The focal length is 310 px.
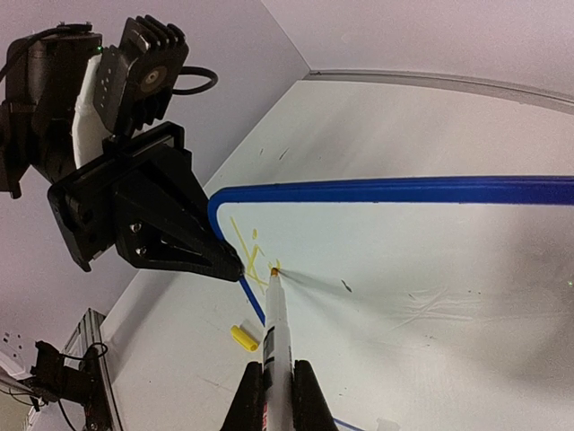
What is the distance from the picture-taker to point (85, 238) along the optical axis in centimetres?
15.3

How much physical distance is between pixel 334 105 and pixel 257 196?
1.459ft

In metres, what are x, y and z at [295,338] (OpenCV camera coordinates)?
(0.009, 0.070, 0.169)

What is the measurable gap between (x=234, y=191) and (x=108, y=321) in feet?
1.98

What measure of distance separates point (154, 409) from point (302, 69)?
73.3 cm

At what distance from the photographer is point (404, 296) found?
4.17 inches

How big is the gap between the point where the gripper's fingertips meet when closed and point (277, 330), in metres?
0.01

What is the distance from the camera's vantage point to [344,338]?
142mm

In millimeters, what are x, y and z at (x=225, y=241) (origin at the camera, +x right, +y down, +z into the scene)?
(-28, 13, 157)

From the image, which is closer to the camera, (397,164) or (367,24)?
(397,164)

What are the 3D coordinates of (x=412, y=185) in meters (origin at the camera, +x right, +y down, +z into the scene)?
(0.036, -0.008, 0.080)

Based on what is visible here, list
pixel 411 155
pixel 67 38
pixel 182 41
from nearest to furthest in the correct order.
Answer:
pixel 182 41
pixel 67 38
pixel 411 155

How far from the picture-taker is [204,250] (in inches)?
6.22

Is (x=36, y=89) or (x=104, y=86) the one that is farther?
(x=36, y=89)

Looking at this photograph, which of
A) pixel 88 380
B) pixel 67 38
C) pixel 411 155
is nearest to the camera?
pixel 67 38

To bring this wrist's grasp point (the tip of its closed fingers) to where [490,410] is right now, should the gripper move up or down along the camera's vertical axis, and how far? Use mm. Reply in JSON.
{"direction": "down", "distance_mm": 53}

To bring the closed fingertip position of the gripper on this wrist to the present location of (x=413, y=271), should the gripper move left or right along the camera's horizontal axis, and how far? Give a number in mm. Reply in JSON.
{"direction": "right", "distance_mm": 43}

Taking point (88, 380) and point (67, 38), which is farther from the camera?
point (88, 380)

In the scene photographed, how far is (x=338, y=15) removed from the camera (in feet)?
1.52

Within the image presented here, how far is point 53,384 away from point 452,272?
0.56 meters

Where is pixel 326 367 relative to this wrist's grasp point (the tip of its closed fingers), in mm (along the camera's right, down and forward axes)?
(25, 40, 76)

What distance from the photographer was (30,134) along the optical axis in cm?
17.2

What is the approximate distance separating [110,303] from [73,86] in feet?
1.90

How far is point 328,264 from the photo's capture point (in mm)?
119

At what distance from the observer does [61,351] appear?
0.56m

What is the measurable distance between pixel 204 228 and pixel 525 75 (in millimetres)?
437

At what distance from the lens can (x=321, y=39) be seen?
0.56 meters
